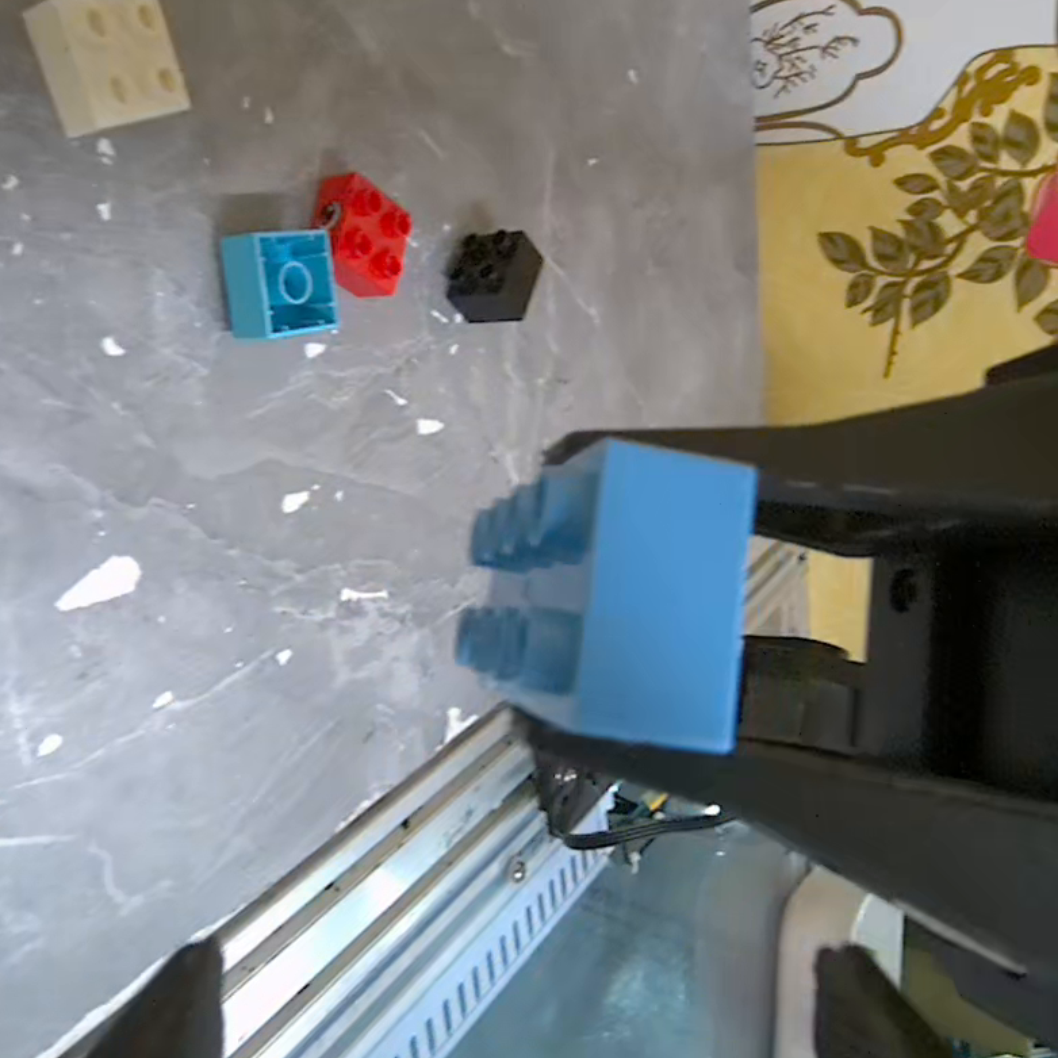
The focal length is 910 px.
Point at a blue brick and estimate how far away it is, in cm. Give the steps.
Location: (276, 261)
Edges: (225, 291), (333, 278)
Size in pixels = sqrt((333 - 225)^2 + (291 - 278)^2) = 109 px
Actual size ≈ 3.8 cm
Distance from the camera = focal length * actual size / size in pixels = 910 * 3.8 / 109 = 31.7 cm
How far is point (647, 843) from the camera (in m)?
0.581
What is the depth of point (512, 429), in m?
0.448
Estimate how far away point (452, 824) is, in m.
0.421
